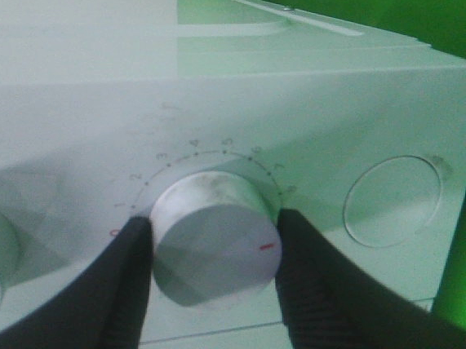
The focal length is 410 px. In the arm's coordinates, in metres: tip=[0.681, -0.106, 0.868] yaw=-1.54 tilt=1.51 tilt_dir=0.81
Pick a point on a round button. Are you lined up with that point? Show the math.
Round button: at (392, 201)
Going straight down, the gripper lands at: (205, 243)
Offset right in the picture ≈ -0.003 m
Offset up in the picture ≈ 0.016 m
Picture right, in the arm's axes = (cos(yaw), sin(yaw)) = (cos(-1.54), sin(-1.54)) = (0.031, -1.000)
Picture up, in the arm's axes = (-sin(yaw), cos(yaw)) = (1.000, 0.031)
Move = offset right * picture right + offset up * picture up = -0.003 * (0.031, -1.000) + 0.016 * (1.000, 0.031) = (0.016, 0.003) m
Target = tip + move = (0.681, -0.106) + (0.016, 0.003) = (0.697, -0.103) m
Distance to move = sqrt(0.016^2 + 0.003^2) = 0.016 m
Lined up (within 0.02 m)? 0.016 < 0.02, so yes
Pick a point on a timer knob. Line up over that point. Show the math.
Timer knob: at (218, 242)
Going straight down, the gripper lands at: (205, 243)
Offset right in the picture ≈ 0.012 m
Offset up in the picture ≈ -0.001 m
Picture right, in the arm's axes = (cos(yaw), sin(yaw)) = (cos(-1.54), sin(-1.54)) = (0.031, -1.000)
Picture up, in the arm's axes = (-sin(yaw), cos(yaw)) = (1.000, 0.031)
Move = offset right * picture right + offset up * picture up = 0.012 * (0.031, -1.000) + (-0.001) * (1.000, 0.031) = (-0.001, -0.012) m
Target = tip + move = (0.681, -0.106) + (-0.001, -0.012) = (0.680, -0.118) m
Distance to move = sqrt((-0.001)^2 + (-0.012)^2) = 0.012 m
Lined up before the move (within 0.02 m)? 0.012 < 0.02, so yes
